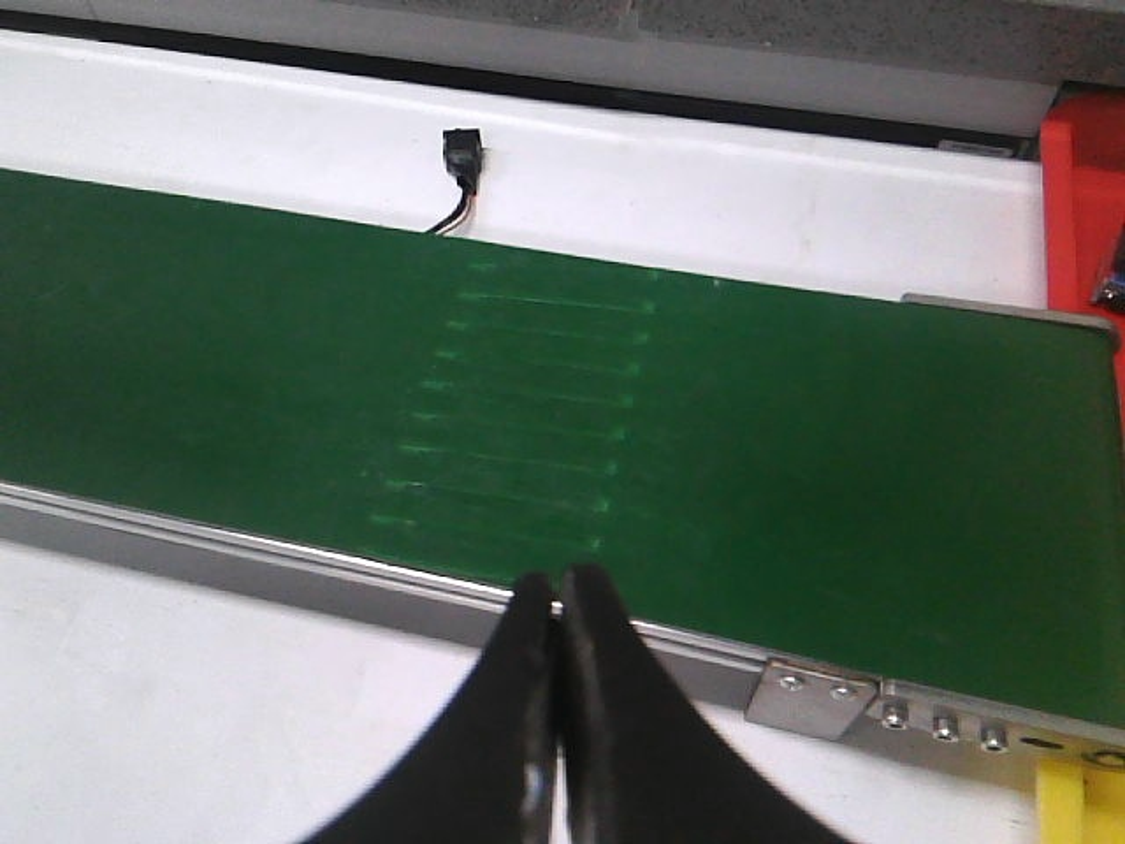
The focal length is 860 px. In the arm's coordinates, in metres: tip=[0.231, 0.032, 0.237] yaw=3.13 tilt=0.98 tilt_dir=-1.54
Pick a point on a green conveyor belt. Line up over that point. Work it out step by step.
Green conveyor belt: pixel (862, 484)
Spot straight below the gripper: (616, 842)
Error right in the picture ≈ 0.090 m
Error up in the picture ≈ 0.107 m
Picture right, in the arm's axes = (cos(yaw), sin(yaw)) = (cos(3.13), sin(3.13)) = (-1.000, 0.012)
Picture up, in the arm's axes = (-sin(yaw), cos(yaw)) = (-0.012, -1.000)
Move = error right × picture right + error up × picture up = 0.090 × (-1.000, 0.012) + 0.107 × (-0.012, -1.000) = (-0.091, -0.106) m
Goal = tip + move = (0.231, 0.032) + (-0.091, -0.106) = (0.140, -0.074) m
Distance to move = √((-0.091)² + (-0.106)²) = 0.140 m
Lined up before the move (within 0.02 m)? 0.140 ≥ 0.02, so no
